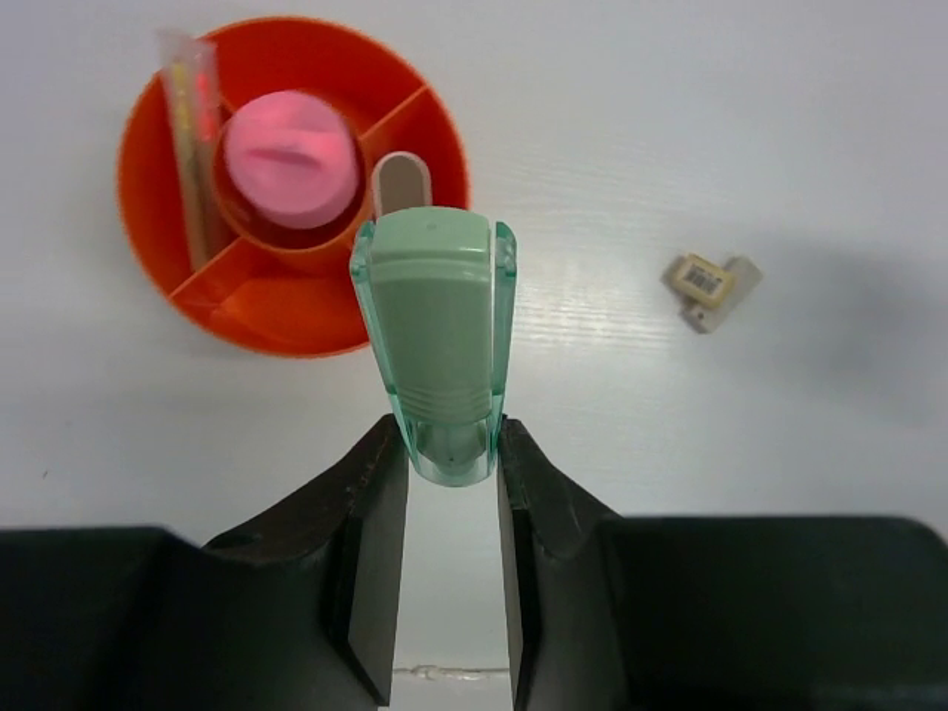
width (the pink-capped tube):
0.05 m
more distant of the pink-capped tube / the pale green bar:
The pink-capped tube
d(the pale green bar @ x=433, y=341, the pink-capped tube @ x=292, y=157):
0.12 m
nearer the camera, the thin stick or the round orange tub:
The thin stick
